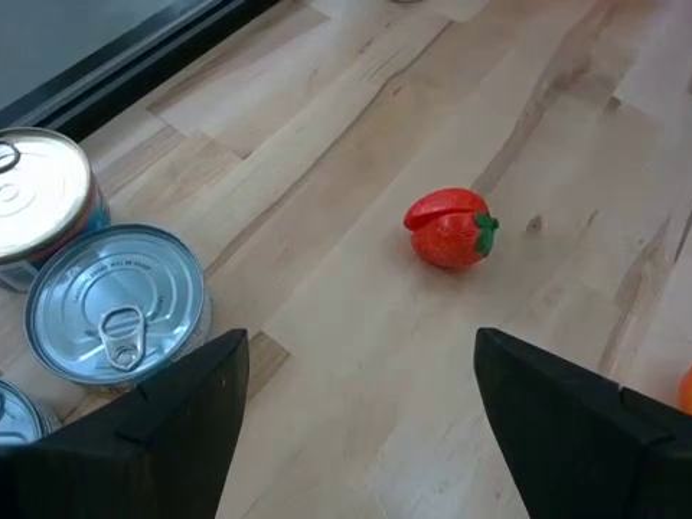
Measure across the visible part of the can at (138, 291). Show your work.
True size: about 8.4 cm
Edges: (35, 352), (195, 258)
Apparent size = sqrt((195 - 35)^2 + (352 - 258)^2) = 186 px
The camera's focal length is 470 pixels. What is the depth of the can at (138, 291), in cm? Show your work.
Distance from the camera = focal length * true size / apparent size = 470 * 8.4 / 186 = 21.2 cm
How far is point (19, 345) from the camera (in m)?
0.247
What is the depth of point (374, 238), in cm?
29.0
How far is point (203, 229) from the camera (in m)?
0.287
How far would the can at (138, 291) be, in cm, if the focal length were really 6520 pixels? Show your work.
Distance from the camera = focal length * true size / apparent size = 6520 * 8.4 / 186 = 294.5 cm
